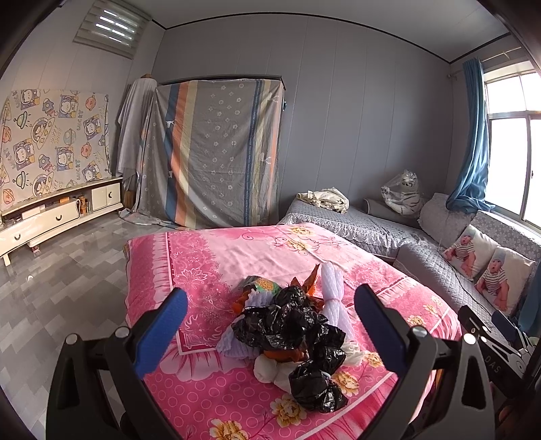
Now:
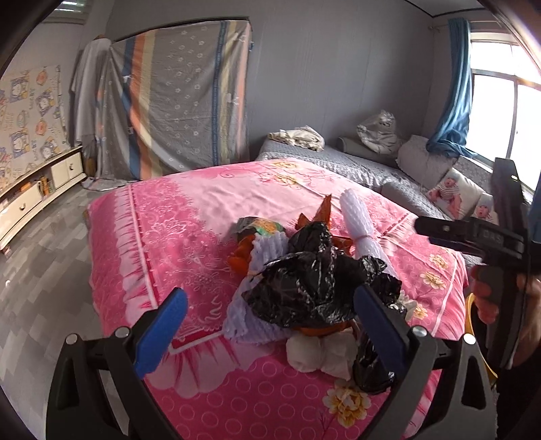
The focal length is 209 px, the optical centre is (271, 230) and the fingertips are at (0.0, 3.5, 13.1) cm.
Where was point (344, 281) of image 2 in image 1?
[294, 326]
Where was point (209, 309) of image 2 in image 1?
[212, 333]
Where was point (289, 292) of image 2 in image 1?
[253, 325]
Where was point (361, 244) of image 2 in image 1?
[327, 304]
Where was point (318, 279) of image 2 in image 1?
[273, 321]
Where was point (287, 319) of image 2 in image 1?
[251, 341]
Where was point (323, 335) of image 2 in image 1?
[281, 360]
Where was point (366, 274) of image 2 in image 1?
[305, 323]
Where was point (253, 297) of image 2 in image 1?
[236, 326]
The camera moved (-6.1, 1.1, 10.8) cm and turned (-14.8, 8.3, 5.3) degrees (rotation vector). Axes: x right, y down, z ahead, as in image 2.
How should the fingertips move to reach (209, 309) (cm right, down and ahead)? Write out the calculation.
Same point in image 1: (212, 333)
Lens distortion: too large to triangulate
Depth: about 21.2 cm
Right of the camera: about -6.8 cm
Down from the camera: about 8.8 cm
Offset = (right, down, depth) - fingertips = (-6.8, 8.8, 21.2) - (0.0, 3.5, 13.1) = (-6.8, 5.3, 8.1) cm
Would the fingertips close on that exact spot? no
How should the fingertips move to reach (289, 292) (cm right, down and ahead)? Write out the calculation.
Same point in image 1: (253, 325)
Lens distortion: small
Without the rotation = (253, 325) rotated by (14.8, -8.3, -5.3) degrees = (230, 269)
Disparity in x = 230 - 289 = -59 px
Pixels from centre = 230 - 271 = -41 px
Depth = (focal length * move right - pixels from centre * move ahead) / disparity = (209 * (-6.1) - (-41) * 10.8) / (-59) = (-1274.9 - (-442.8)) / (-59) = -832.1 / (-59) = 14.1 cm
Right of the camera: about 1.3 cm
Down from the camera: about 4.3 cm
Offset = (right, down, depth) - fingertips = (1.3, 4.3, 14.1) - (0.0, 3.5, 13.1) = (1.3, 0.8, 1.0) cm
Would the fingertips close on that exact spot? maybe
